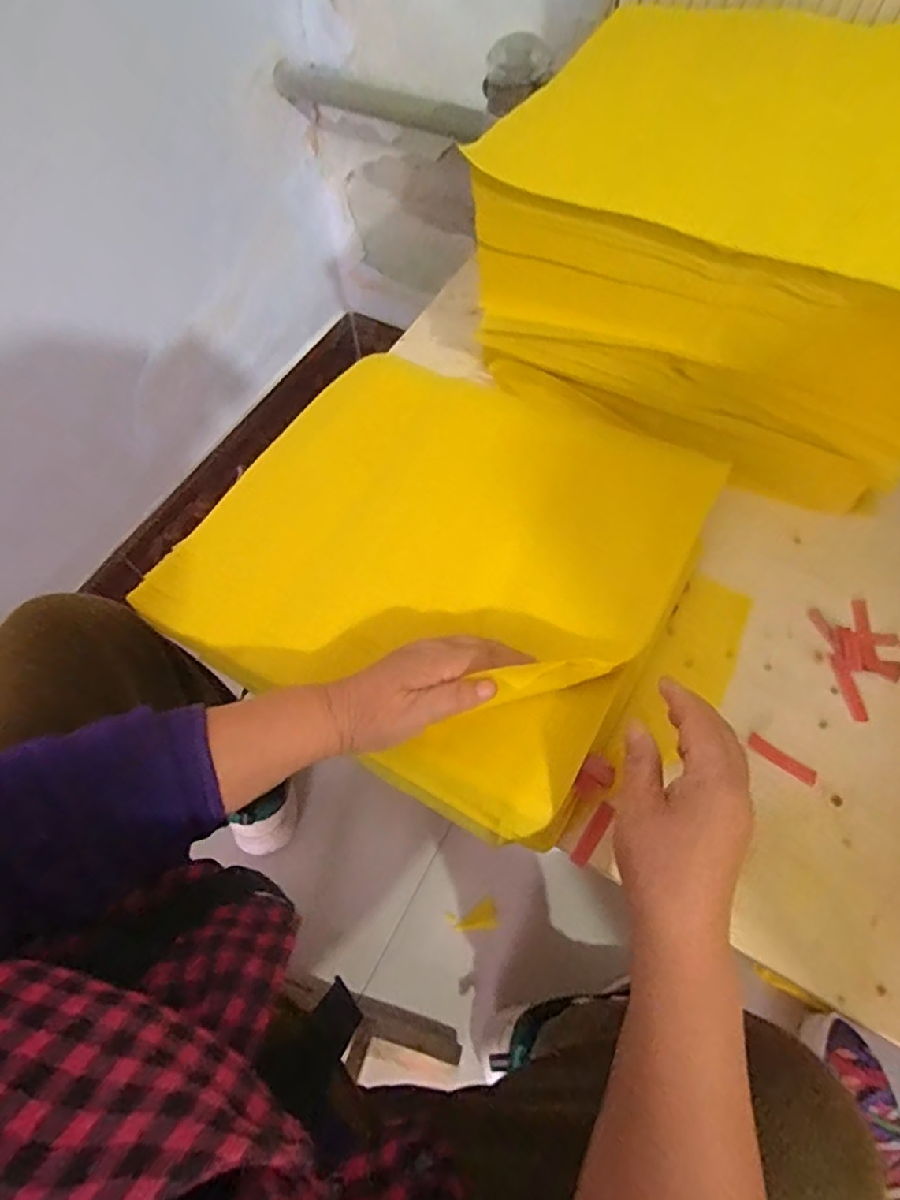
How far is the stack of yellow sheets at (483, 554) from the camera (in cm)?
48.2
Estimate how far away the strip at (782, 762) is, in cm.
40.9
